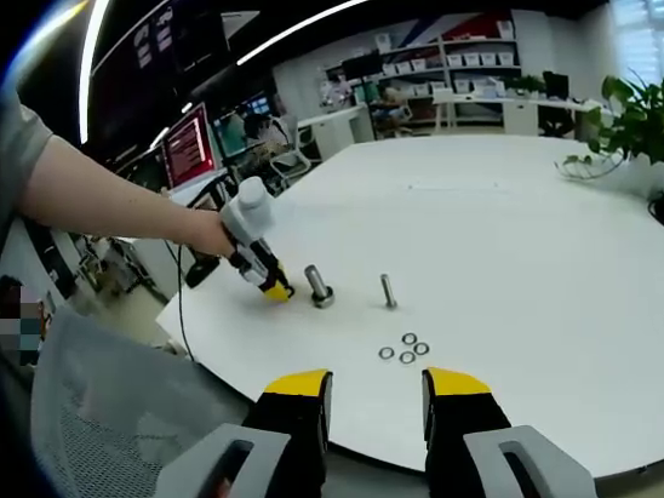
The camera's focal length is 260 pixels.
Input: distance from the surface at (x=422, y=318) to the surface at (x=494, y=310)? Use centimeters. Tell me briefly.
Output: Close to 9.8 centimeters.
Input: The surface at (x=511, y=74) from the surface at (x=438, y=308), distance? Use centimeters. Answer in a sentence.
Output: I get 532.8 centimeters.
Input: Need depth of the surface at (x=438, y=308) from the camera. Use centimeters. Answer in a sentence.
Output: The depth is 31.3 centimeters.
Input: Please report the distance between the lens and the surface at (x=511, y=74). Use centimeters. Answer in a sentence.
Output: It's about 303.5 centimeters away.
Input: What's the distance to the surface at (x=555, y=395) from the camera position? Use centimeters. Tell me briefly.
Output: Roughly 15.4 centimeters.
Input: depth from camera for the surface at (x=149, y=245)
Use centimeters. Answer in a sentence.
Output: It's 191.9 centimeters away.
